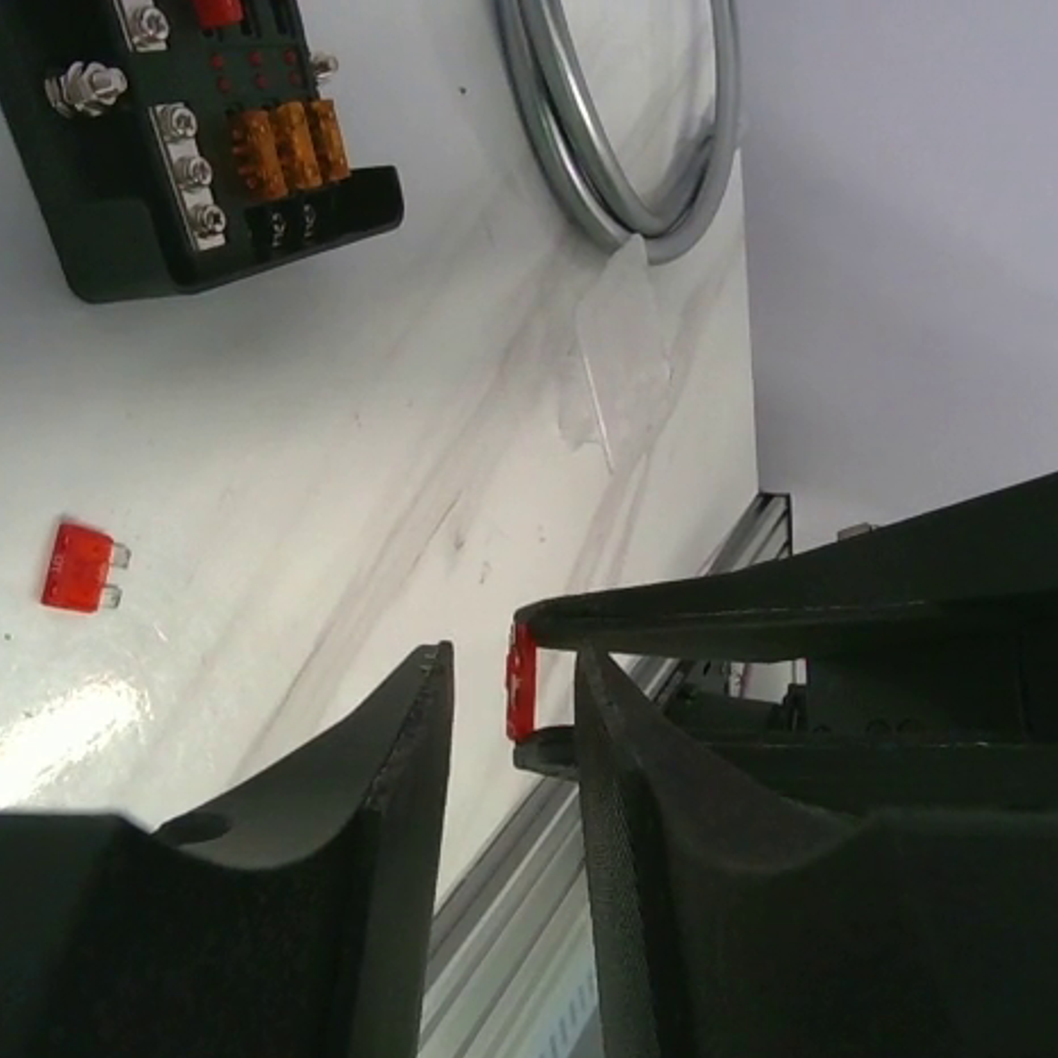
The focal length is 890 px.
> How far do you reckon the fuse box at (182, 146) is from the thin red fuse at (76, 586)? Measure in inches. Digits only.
4.0
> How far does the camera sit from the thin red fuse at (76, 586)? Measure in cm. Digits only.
20.1
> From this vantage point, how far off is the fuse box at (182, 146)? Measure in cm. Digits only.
19.2
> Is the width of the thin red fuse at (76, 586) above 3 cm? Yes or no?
No
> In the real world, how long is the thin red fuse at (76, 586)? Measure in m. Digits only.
0.020
